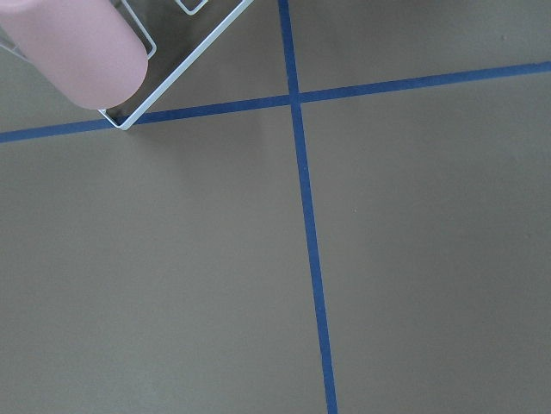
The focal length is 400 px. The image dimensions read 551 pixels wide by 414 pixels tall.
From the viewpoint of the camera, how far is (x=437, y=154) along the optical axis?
1.264 ft

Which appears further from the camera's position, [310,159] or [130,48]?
[310,159]

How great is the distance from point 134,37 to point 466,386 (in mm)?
434

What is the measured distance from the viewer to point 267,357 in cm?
39.2

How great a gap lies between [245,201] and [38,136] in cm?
21.5

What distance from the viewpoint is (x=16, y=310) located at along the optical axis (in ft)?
1.30

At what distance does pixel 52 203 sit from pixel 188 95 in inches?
6.77

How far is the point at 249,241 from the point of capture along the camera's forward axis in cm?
39.1

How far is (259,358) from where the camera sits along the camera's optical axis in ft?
1.29

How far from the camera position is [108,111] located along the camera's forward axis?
38.9cm

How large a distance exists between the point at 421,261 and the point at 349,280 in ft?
0.24

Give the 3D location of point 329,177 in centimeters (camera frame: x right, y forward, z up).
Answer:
(5.2, 38.8, 3.1)

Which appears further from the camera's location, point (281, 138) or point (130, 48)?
point (281, 138)

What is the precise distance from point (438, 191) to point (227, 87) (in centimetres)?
22.7

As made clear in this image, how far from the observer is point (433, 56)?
38.4 centimetres

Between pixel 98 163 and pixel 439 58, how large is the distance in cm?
34.6

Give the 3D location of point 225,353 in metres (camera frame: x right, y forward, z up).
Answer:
(-0.049, 0.393, -0.141)

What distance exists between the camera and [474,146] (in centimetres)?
38.4

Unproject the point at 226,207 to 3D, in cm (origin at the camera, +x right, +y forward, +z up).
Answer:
(-4.8, 39.1, 0.2)

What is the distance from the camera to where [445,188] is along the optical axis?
386 mm

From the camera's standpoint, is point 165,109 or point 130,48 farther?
point 165,109
